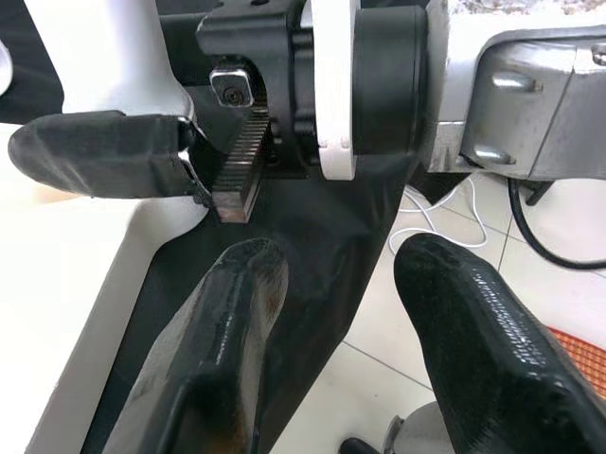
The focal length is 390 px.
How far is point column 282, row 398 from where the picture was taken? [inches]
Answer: Roughly 5.4 in from the viewpoint.
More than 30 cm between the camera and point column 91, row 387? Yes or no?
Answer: no
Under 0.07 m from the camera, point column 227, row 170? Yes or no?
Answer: no
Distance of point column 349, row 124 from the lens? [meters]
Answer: Somewhere near 0.103 m.
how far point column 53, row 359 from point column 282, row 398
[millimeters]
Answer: Straight line: 76 mm.
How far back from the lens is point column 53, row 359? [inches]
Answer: I'd say 4.6 in.
